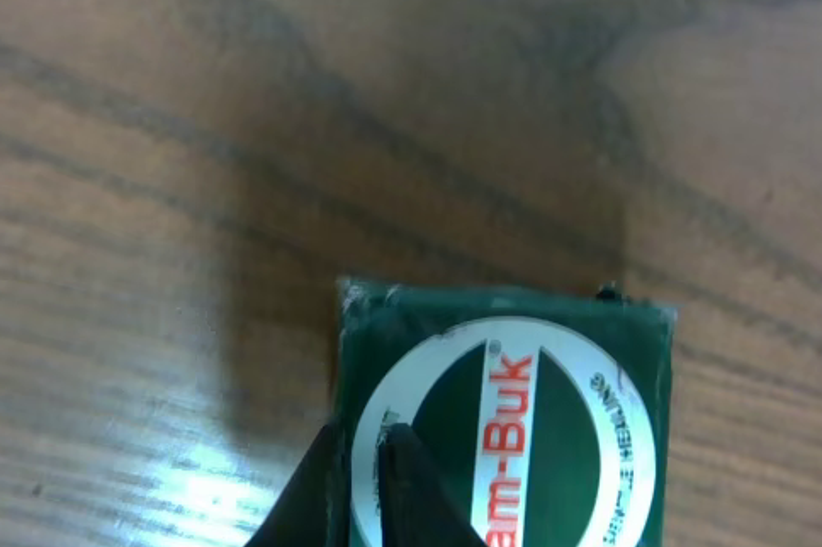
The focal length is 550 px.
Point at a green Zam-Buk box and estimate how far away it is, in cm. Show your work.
Position in the image: (522, 376)
Edge pixels: (344, 422), (666, 435)
Size in the image = √((666 - 344)² + (435 - 422)²) = 322 px
Actual size ≈ 5.8 cm
Depth = focal length × actual size / size in the image = 550 × 5.8 / 322 = 9.9 cm
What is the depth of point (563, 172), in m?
0.127
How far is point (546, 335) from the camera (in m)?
0.095
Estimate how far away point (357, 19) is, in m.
0.123
